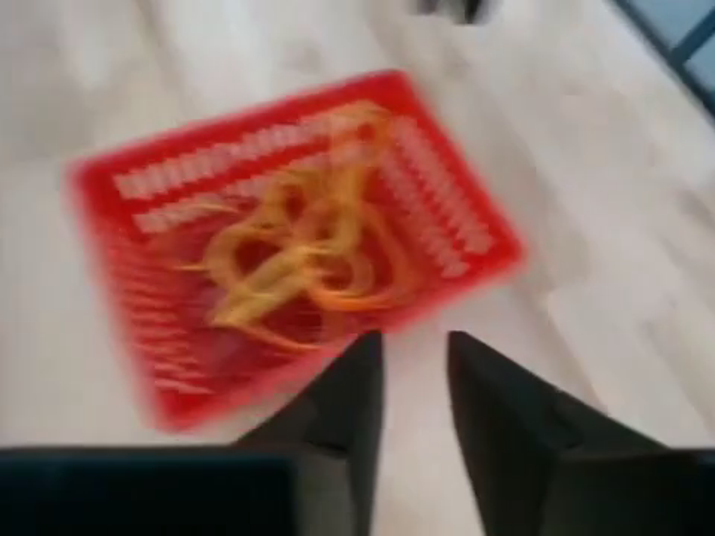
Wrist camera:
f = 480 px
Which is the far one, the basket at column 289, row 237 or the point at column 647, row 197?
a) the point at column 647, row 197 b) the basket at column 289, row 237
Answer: a
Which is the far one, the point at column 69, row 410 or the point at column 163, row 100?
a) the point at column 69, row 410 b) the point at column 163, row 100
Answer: b
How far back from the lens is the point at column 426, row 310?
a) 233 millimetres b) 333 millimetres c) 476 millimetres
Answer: a
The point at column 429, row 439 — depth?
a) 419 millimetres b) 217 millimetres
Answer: b
